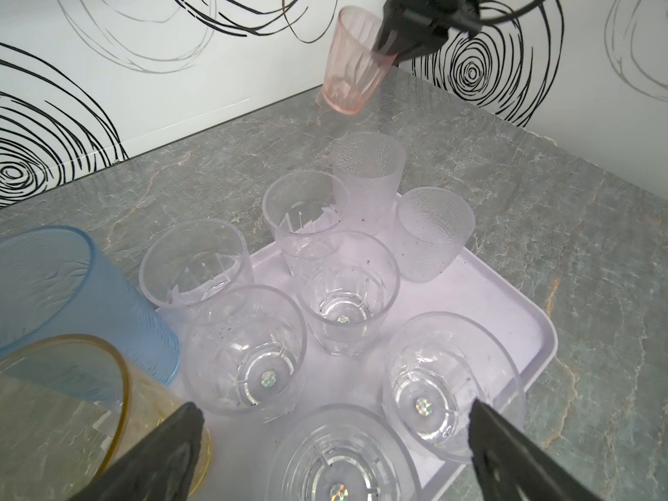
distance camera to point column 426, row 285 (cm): 32.0
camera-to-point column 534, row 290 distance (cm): 31.3
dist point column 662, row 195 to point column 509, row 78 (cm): 30.2
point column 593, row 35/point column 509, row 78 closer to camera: point column 593, row 35
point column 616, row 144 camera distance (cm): 45.1
